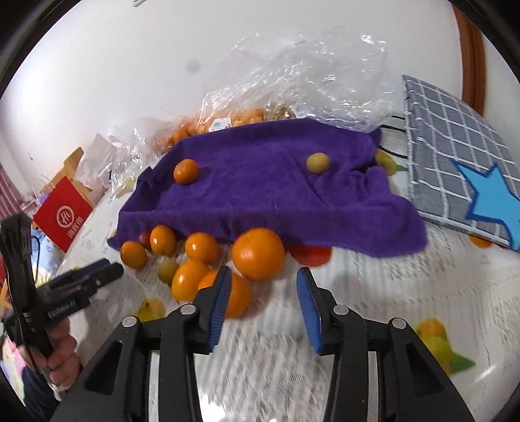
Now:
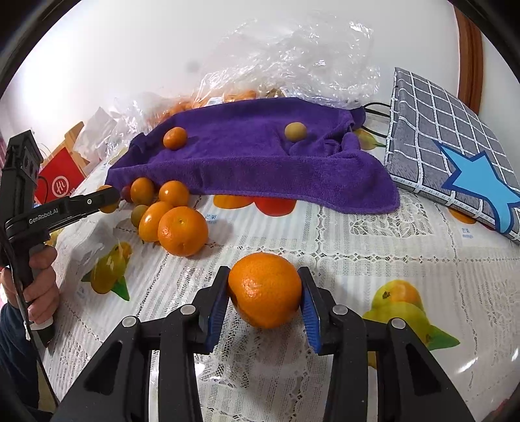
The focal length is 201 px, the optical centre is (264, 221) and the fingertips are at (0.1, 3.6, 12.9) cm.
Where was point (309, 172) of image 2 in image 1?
[347, 223]
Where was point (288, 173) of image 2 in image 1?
[324, 224]
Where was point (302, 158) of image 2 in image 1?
[339, 209]
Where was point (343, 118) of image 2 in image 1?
[365, 146]
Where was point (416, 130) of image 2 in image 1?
[434, 150]
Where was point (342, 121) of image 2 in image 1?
[365, 150]
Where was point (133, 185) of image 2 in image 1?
[152, 234]
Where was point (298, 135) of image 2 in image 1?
[322, 168]
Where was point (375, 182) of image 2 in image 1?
[407, 226]
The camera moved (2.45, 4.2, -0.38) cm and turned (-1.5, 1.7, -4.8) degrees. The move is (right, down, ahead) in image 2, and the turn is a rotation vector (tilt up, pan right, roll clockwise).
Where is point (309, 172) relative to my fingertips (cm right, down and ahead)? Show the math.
In image 1: (347, 223)
Lens distortion: small
With the camera's turn undone = (347, 223) rotated by (1.5, -1.7, 4.8) degrees = (340, 224)
Disparity in y = 224 − 172 = 52 px
Pixels from centre = 224 − 221 = 3 px
Depth = (focal length × move down − pixels from centre × move ahead) / disparity = (201 × 4.2 − 3 × (-0.38)) / 52 = (844.2 − (-1.14)) / 52 = 845.34 / 52 = 16.3 cm
Right of the camera ≈ 3.9 cm
Down from the camera ≈ -4.1 cm
From the fingertips = (right, down, depth) − fingertips = (3.9, -4.1, 16.3) − (0.1, 3.6, 12.9) = (3.8, -7.7, 3.4) cm
Would the fingertips close on that exact spot? no
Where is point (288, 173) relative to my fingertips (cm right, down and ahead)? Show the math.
In image 1: (324, 224)
Lens distortion: small
With the camera's turn undone = (324, 224) rotated by (1.5, -1.7, 4.8) degrees = (317, 223)
Disparity in y = 223 − 173 = 50 px
Pixels from centre = 223 − 221 = 2 px
Depth = (focal length × move down − pixels from centre × move ahead) / disparity = (201 × 4.2 − 2 × (-0.38)) / 50 = (844.2 − (-0.76)) / 50 = 844.96 / 50 = 16.9 cm
Right of the camera = (x − centre x) × depth / focal length = (288 − 264) × 16.9 / 201 = 2.0 cm
Down from the camera = (y − centre y) × depth / focal length = (173 − 221) × 16.9 / 201 = -4.0 cm
From the fingertips = (right, down, depth) − fingertips = (2.0, -4.0, 16.9) − (0.1, 3.6, 12.9) = (1.9, -7.6, 4.0) cm
Would the fingertips close on that exact spot? no
